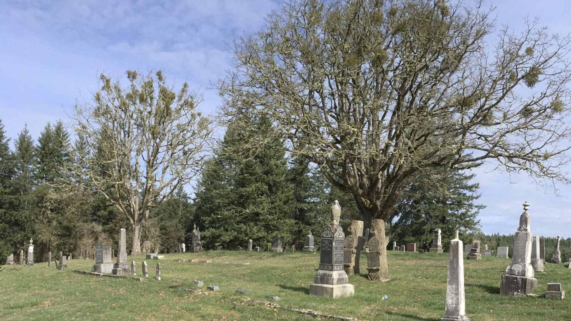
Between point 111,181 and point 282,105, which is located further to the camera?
point 111,181

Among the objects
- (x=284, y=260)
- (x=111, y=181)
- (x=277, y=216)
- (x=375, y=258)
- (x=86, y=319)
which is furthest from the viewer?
(x=277, y=216)

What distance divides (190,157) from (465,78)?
2117 centimetres

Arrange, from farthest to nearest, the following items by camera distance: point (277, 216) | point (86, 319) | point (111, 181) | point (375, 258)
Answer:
point (277, 216)
point (111, 181)
point (375, 258)
point (86, 319)

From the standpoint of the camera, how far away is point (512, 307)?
1140cm

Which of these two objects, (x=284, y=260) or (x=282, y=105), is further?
(x=284, y=260)

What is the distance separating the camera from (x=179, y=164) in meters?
33.3

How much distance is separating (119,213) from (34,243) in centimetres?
893

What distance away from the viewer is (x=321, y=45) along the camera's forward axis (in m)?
19.2

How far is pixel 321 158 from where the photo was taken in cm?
1845

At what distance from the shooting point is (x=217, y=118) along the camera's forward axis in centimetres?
2072

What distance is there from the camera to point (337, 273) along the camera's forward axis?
13.6 metres

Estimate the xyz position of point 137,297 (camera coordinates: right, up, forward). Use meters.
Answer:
(-4.42, -4.10, 13.71)

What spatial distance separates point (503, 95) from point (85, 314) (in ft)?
50.8

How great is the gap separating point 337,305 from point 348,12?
39.1ft

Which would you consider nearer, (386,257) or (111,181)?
(386,257)

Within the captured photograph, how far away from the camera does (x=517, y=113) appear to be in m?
16.9

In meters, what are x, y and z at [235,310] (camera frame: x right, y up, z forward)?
(-1.27, -3.80, 11.65)

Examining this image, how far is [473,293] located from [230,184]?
120 feet

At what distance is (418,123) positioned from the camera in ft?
56.7

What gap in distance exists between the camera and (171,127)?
3316cm

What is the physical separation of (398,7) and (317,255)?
53.4 feet

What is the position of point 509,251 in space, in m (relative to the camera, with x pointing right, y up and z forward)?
(23.25, -9.41, 47.62)
